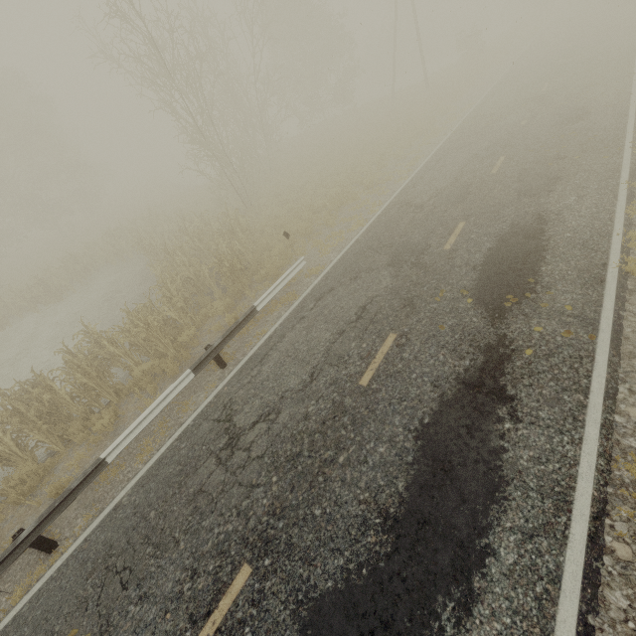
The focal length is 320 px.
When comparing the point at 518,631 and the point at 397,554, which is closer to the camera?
the point at 518,631

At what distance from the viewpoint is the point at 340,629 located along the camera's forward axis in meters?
3.95

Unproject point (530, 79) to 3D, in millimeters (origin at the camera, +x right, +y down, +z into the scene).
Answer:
(13104, -14761, 19641)

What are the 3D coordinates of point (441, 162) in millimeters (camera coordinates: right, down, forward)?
(5635, -7084, 14484)

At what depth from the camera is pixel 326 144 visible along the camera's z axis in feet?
87.6

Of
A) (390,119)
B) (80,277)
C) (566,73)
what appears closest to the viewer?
(566,73)

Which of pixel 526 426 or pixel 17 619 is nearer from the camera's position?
pixel 526 426

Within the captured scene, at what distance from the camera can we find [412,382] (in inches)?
246

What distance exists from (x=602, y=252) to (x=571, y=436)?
4.88 metres

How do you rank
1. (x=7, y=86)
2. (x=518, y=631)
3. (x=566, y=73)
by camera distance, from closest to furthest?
(x=518, y=631) < (x=566, y=73) < (x=7, y=86)

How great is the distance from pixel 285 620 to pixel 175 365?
7019mm

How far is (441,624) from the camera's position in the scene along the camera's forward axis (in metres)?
3.72

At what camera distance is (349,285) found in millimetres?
9578

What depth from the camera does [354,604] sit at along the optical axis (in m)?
4.08

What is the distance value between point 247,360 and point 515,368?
6231 millimetres

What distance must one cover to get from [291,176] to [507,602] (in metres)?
22.6

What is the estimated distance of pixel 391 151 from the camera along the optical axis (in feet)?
59.9

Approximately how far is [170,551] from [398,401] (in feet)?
15.5

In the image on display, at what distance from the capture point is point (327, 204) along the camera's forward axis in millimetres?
15180

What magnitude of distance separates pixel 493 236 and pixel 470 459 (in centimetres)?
653

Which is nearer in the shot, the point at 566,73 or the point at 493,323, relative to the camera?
the point at 493,323
